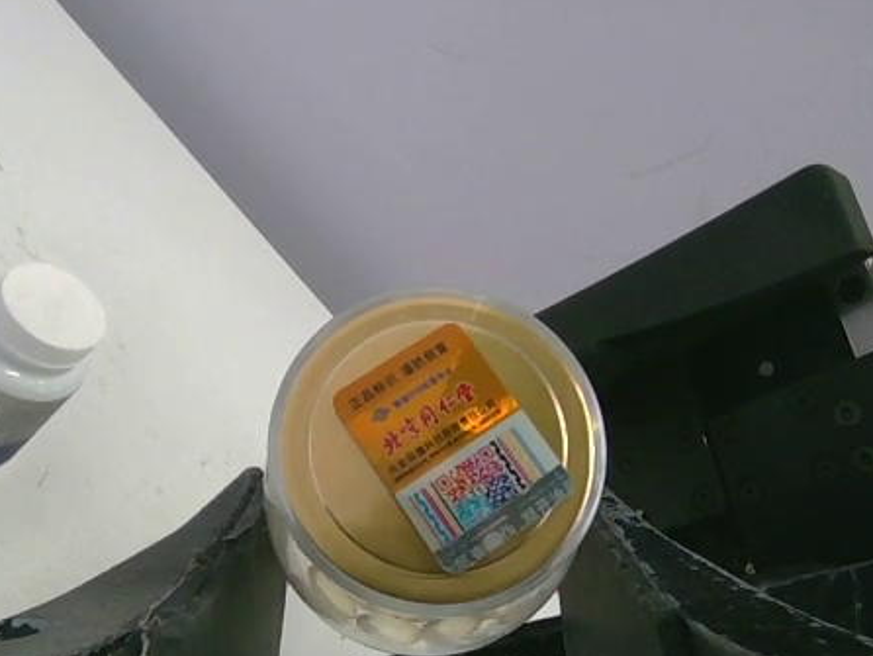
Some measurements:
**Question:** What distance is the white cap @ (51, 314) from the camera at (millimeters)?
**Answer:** 273 millimeters.

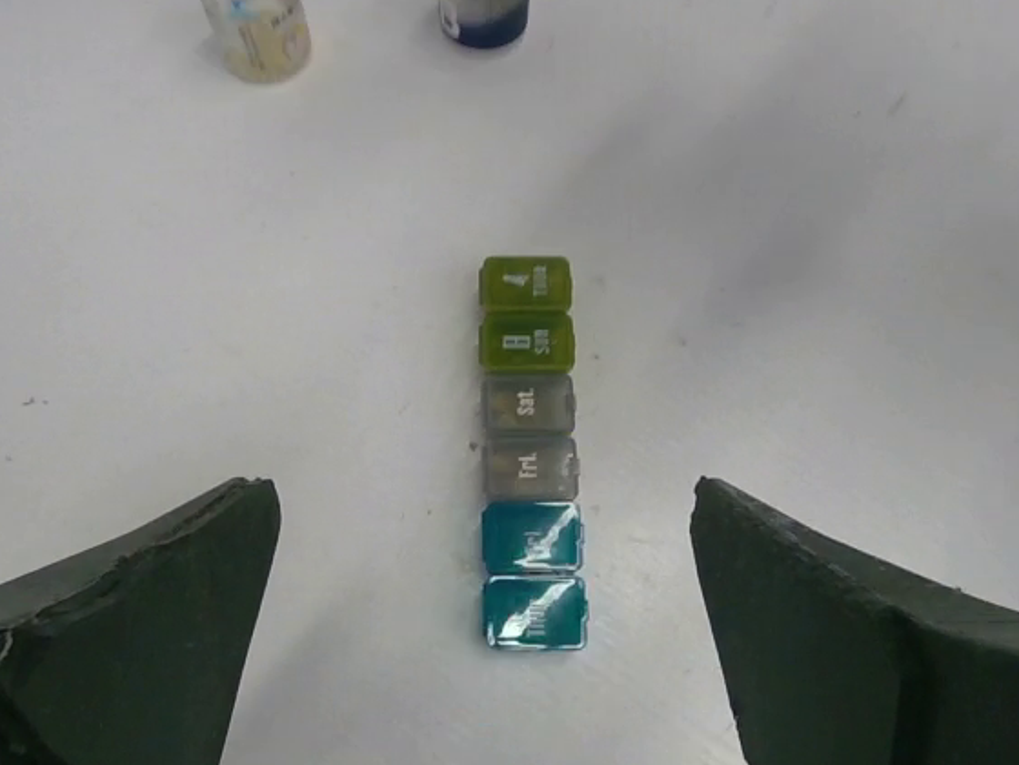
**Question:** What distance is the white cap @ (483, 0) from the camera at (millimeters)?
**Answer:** 370 millimeters.

